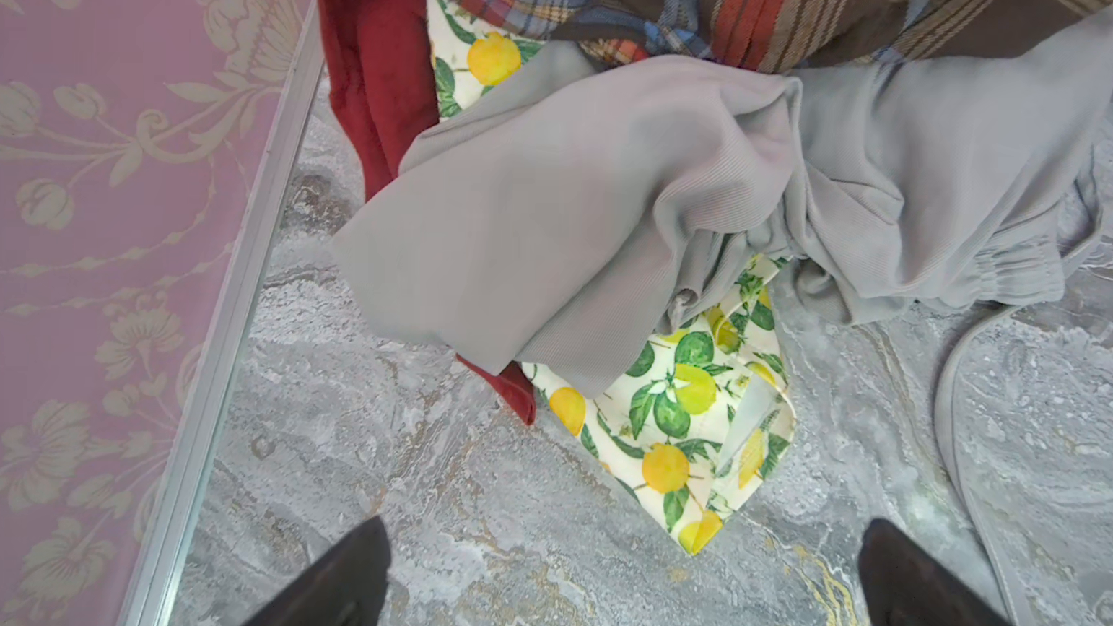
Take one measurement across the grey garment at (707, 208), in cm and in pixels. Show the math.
Actual span ≈ 32.7 cm
Opposite edges: (337, 235), (1071, 182)
Span in the image = √((1071 - 337)² + (235 - 182)²) = 736 px
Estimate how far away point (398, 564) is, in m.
0.252
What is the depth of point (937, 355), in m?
0.249
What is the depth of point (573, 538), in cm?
24.7
